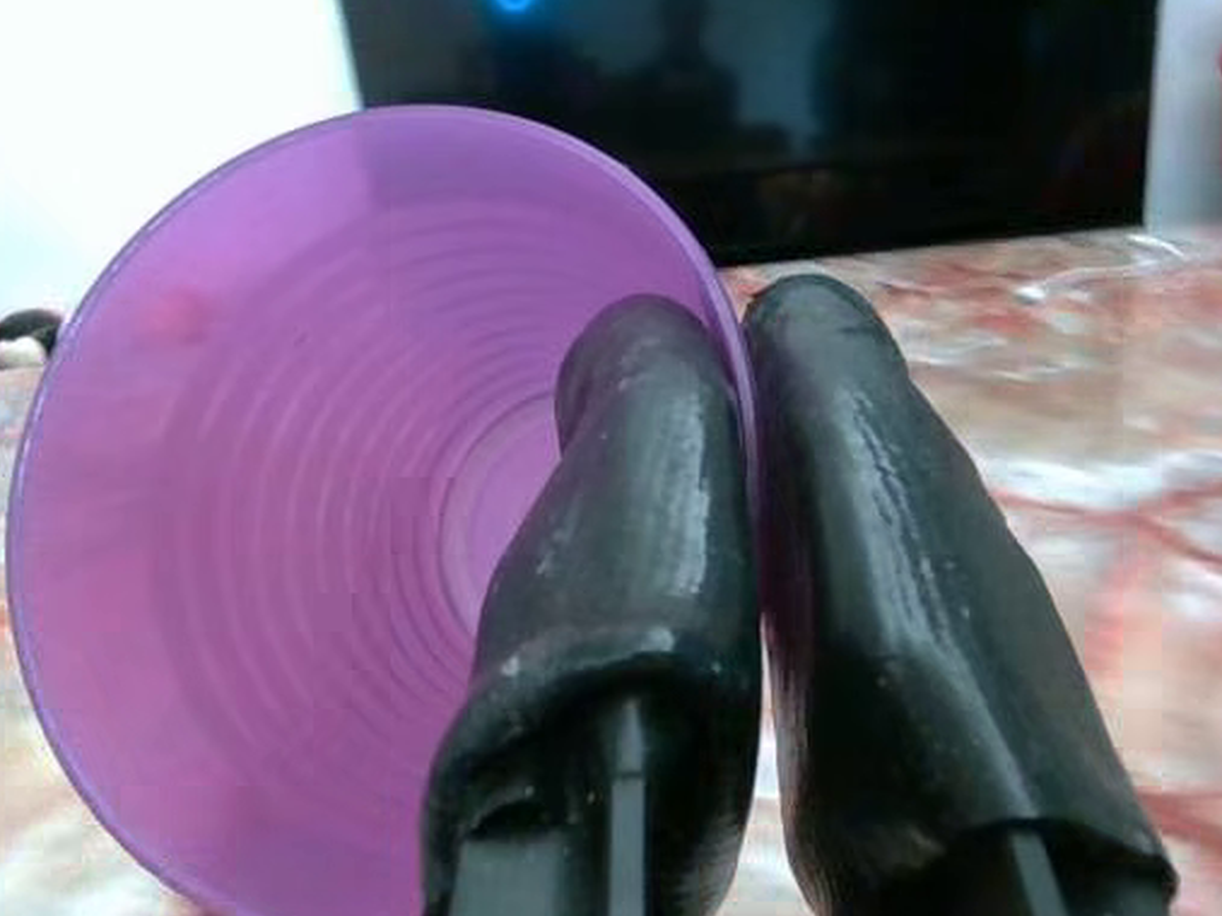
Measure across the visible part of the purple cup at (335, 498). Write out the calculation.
Real size ≈ 7.9 cm
Edge pixels: (112, 831), (576, 141)
Apparent size = √((576 - 112)² + (831 - 141)²) = 832 px
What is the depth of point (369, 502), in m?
0.138
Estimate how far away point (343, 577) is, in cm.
13.3
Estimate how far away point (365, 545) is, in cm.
13.6
